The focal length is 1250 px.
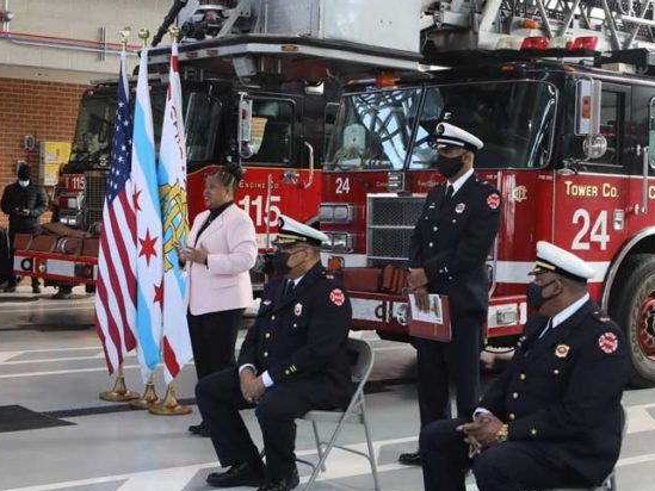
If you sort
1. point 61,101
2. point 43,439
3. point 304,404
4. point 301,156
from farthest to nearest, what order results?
point 61,101 → point 301,156 → point 43,439 → point 304,404

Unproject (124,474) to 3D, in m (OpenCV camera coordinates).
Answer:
(-1.06, 1.20, 6.57)

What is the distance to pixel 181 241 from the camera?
26.0ft

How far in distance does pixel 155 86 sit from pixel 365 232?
361 centimetres

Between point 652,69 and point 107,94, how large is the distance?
598cm

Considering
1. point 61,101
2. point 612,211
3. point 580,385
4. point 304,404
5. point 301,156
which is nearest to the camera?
point 580,385

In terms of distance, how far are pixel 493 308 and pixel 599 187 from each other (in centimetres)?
129

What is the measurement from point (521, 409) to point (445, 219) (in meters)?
2.03

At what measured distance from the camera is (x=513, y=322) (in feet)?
28.4

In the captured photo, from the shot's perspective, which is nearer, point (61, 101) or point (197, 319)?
point (197, 319)

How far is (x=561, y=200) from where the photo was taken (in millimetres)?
8743

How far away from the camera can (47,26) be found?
17.5 meters

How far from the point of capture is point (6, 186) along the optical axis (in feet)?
56.8

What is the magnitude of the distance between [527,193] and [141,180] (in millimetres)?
2655

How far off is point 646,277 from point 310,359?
4.22 m

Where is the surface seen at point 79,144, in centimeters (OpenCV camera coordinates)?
(-266, -108, 1348)

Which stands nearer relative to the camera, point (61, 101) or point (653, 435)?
point (653, 435)

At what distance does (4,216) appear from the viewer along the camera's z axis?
62.5 ft

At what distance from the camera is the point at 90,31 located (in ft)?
58.8

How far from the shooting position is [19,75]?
18.6 metres

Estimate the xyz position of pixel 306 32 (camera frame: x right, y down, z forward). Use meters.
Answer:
(-0.14, -1.38, 8.10)

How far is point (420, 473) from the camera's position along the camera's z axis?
6.84 metres

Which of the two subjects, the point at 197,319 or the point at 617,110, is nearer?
the point at 197,319
